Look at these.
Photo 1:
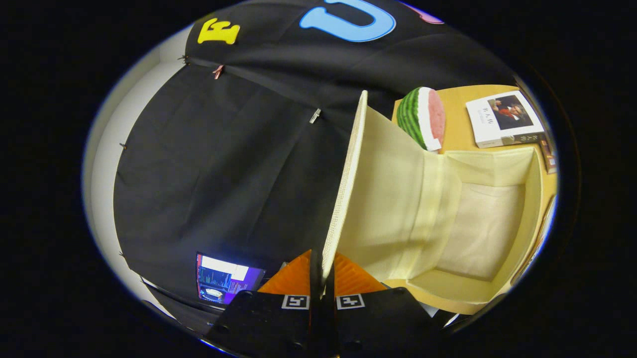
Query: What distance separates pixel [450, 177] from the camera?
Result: 25.7 centimetres
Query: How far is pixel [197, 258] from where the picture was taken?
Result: 45.8 centimetres
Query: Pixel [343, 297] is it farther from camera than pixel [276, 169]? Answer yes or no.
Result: no
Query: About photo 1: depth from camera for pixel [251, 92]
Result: 69.0 centimetres
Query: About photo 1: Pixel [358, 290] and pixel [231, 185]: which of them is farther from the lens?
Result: pixel [231, 185]
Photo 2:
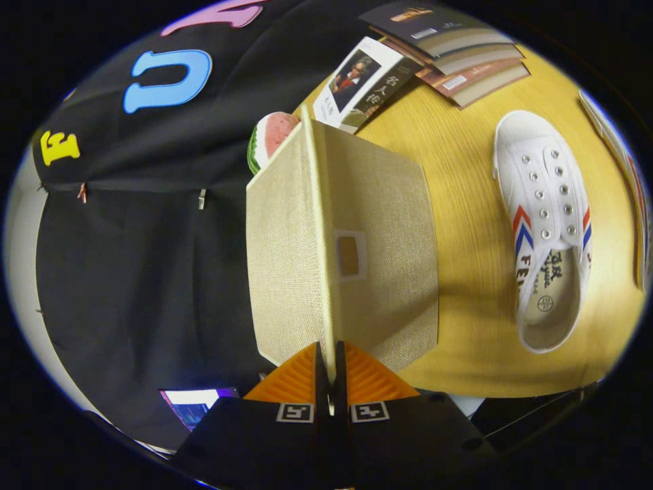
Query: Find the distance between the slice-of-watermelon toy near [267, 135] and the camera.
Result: 47.7 centimetres
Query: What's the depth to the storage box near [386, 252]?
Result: 18.5 centimetres
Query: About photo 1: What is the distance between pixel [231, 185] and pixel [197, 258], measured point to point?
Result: 43.2 centimetres
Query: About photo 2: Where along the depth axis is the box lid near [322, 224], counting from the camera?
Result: 14.0 centimetres
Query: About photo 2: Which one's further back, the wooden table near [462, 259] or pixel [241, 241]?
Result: pixel [241, 241]
